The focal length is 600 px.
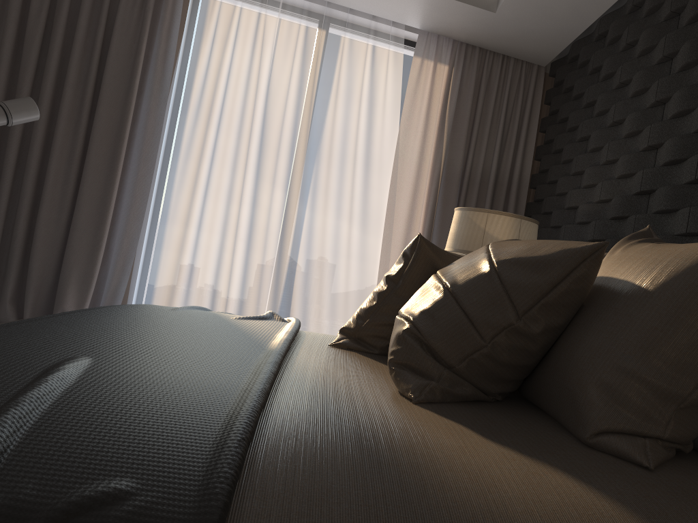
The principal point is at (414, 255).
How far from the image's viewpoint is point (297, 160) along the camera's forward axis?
12.5 feet

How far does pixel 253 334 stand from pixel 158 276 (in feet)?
7.43

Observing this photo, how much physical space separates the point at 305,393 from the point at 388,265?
9.54ft

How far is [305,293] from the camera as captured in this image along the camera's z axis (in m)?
3.92

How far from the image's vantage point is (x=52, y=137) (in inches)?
135

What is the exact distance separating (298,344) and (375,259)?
7.52 feet

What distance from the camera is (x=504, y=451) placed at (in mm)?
976

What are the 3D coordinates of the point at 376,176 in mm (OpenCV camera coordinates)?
(-255, -531, 4000)

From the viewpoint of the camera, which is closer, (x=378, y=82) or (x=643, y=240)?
(x=643, y=240)

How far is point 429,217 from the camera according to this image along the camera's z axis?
4.01m

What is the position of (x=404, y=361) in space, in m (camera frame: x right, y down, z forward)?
(-0.02, 0.23, 1.30)

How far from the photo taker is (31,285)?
10.7ft

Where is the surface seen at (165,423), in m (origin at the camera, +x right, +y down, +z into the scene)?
(-0.34, 0.23, 0.81)

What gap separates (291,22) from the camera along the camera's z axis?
3.81 m

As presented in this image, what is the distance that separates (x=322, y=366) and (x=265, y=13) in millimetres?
2983

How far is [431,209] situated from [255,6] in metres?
1.70

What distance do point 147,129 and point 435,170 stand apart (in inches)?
70.7

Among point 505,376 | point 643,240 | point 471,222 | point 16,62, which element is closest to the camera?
point 505,376

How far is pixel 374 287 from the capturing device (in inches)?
159

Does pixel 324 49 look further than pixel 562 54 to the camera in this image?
No

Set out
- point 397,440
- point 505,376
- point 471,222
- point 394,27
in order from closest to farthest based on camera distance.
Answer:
point 397,440
point 505,376
point 471,222
point 394,27

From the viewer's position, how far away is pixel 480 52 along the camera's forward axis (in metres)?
4.20
